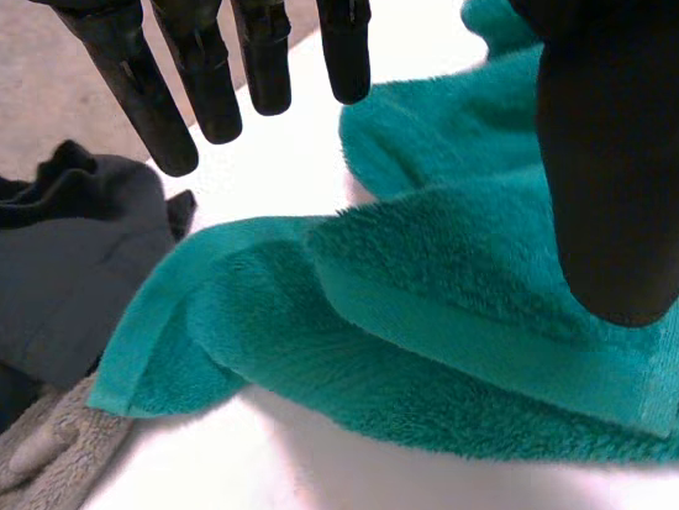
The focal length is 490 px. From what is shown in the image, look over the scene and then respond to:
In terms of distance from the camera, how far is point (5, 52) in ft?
1.797

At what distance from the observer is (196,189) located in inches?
18.20

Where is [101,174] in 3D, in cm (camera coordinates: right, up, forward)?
(-14.7, 5.0, 30.4)

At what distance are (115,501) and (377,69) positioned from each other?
39.0cm

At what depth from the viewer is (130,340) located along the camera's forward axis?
217 mm

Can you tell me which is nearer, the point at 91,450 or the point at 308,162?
the point at 91,450

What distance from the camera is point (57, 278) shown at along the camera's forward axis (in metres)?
0.261

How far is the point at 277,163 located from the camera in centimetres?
40.8

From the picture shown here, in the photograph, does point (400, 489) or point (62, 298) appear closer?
point (400, 489)

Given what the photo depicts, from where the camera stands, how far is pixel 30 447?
24.0 centimetres

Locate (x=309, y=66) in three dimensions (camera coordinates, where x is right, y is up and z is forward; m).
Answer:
(-0.036, 0.226, 0.580)

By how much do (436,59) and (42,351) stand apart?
347 mm

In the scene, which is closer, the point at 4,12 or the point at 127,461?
the point at 127,461

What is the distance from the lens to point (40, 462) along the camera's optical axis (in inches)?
9.40

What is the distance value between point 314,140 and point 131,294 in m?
0.205

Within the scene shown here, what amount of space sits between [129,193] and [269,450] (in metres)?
0.203

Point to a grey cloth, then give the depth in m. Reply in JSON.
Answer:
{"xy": [32, 474], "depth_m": 0.242}

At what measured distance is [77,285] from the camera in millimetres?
261
